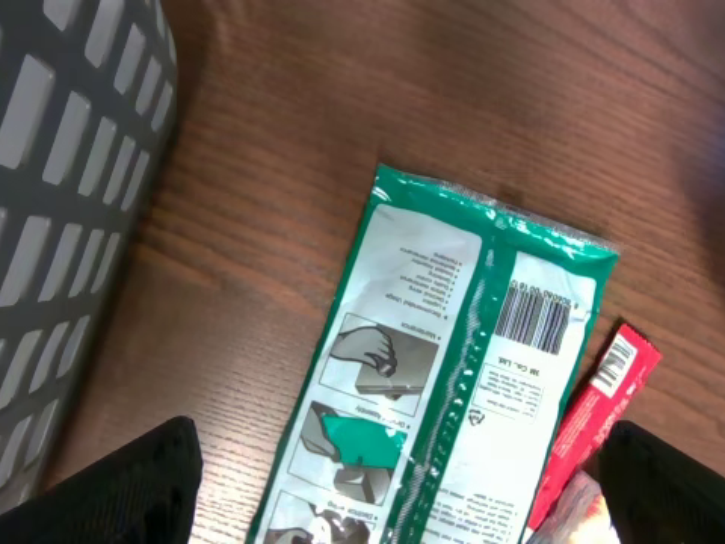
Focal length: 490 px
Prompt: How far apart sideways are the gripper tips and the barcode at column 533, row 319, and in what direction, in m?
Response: right: 0.072 meters

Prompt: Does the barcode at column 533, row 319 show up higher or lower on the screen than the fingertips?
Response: higher

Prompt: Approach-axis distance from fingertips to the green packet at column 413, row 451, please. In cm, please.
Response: 11.2 centimeters

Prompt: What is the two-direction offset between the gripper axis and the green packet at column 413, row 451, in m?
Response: right: 0.008 meters, down: 0.118 meters

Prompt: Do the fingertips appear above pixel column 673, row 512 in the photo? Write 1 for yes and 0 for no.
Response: 1

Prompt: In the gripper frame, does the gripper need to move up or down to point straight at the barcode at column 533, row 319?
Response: down

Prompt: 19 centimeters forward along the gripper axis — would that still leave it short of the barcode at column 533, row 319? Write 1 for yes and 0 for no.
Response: 0

